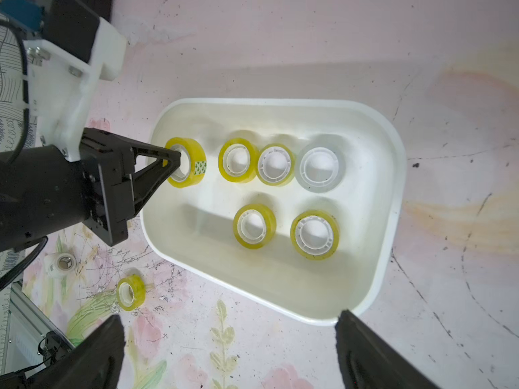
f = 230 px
- the yellow tape roll at 254,222 span across: 0.049 metres
